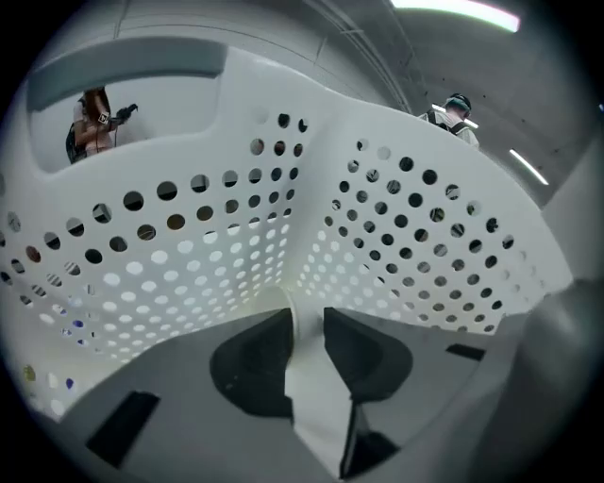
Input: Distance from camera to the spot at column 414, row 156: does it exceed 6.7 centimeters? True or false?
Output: true
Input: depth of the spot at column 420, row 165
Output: roughly 8.7 centimeters
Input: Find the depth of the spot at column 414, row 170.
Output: roughly 9.2 centimeters
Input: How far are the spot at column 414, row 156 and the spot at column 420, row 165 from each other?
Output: roughly 0.9 centimeters
